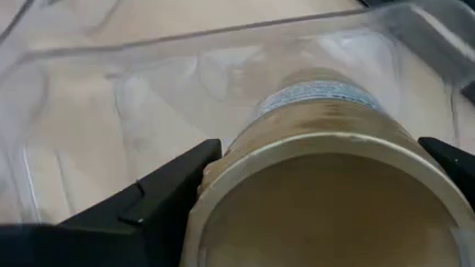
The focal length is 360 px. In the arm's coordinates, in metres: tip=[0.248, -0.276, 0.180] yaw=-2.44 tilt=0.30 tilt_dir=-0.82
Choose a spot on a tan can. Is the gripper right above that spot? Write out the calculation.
Tan can: pixel (331, 209)
Going straight down, the gripper lands at: (316, 152)
Gap right in the picture ≈ 0.000 m
Gap up in the picture ≈ -0.004 m
Picture right, in the arm's axes = (cos(yaw), sin(yaw)) = (cos(-2.44), sin(-2.44)) = (-0.764, -0.645)
Picture up, in the arm's axes = (-sin(yaw), cos(yaw)) = (0.645, -0.764)
Move = gap right * picture right + gap up * picture up = 0.000 * (-0.764, -0.645) + (-0.004) * (0.645, -0.764) = (-0.003, 0.003) m
Goal = tip + move = (0.248, -0.276) + (-0.003, 0.003) = (0.245, -0.273) m
Length of the move = sqrt((-0.003)^2 + 0.003^2) = 0.004 m
Lined up (within 0.02 m)? 0.004 < 0.02, so yes
